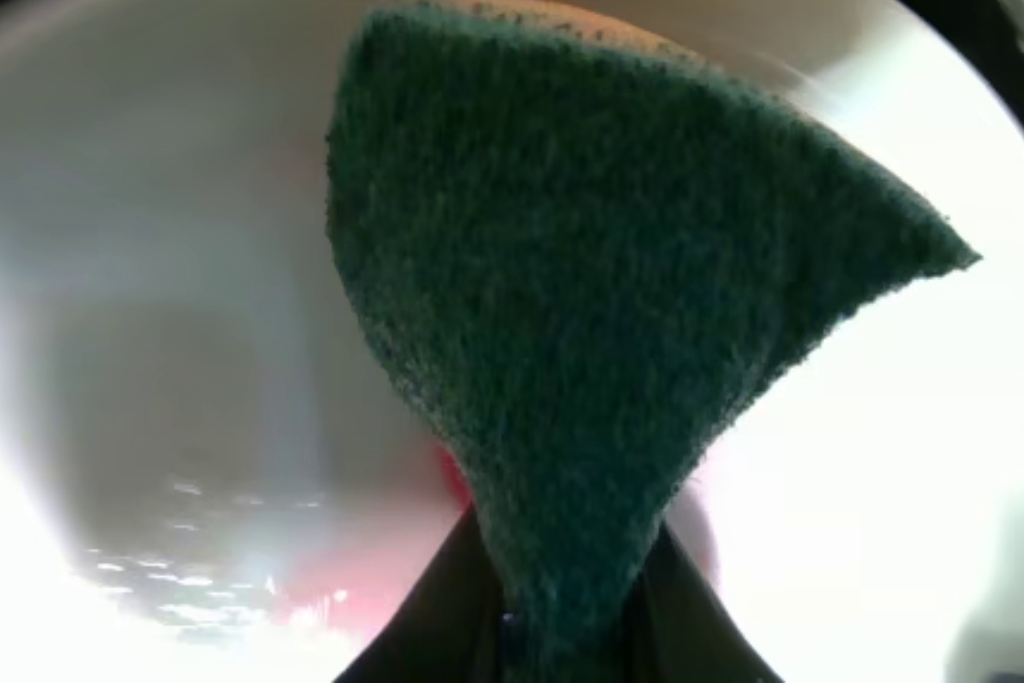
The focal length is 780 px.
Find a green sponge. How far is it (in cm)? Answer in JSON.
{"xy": [617, 232], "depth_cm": 7.0}
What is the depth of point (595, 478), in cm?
7.4
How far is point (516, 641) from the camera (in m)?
0.075
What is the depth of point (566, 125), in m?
0.068
